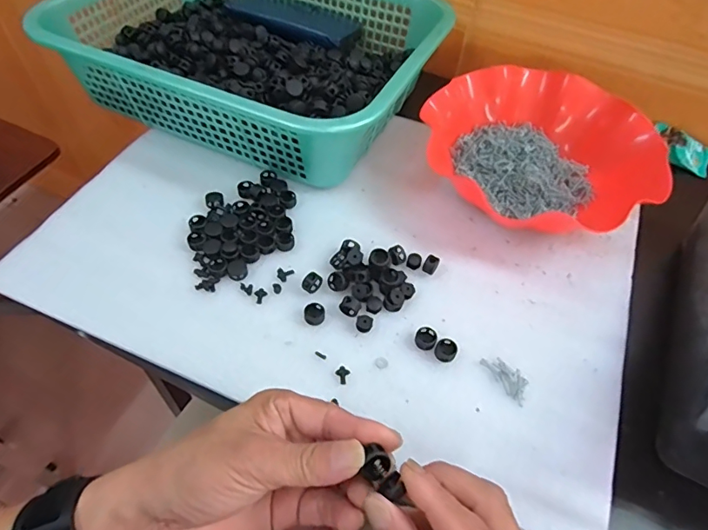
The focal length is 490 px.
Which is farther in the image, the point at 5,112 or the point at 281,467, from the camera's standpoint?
the point at 5,112

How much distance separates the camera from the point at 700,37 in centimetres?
51.0

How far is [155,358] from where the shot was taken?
1.261 ft

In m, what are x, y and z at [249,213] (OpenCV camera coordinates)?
(-0.101, -0.050, 0.472)

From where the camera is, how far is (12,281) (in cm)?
42.4

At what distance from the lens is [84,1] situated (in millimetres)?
546

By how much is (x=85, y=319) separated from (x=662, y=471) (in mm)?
462

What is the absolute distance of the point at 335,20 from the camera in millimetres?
635

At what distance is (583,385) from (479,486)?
0.185 m

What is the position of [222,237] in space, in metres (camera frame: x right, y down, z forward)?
(-0.121, -0.025, 0.448)

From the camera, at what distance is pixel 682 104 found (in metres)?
0.559

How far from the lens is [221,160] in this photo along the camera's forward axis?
50.9cm

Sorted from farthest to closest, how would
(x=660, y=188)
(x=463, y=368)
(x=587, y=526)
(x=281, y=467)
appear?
(x=660, y=188), (x=463, y=368), (x=587, y=526), (x=281, y=467)

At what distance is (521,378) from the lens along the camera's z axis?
0.384 metres

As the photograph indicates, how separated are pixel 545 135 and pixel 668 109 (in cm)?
15.5

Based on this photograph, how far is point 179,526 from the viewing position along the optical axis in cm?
26.4

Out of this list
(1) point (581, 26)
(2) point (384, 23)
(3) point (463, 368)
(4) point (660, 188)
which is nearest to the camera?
(3) point (463, 368)

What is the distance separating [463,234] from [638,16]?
30.9 centimetres

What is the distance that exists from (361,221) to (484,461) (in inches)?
9.45

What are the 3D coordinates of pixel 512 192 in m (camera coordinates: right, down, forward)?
(0.160, -0.073, 0.495)

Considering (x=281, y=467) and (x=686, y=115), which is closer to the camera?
(x=281, y=467)

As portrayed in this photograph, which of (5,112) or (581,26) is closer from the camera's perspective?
(581,26)

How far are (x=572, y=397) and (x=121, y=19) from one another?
24.99 inches
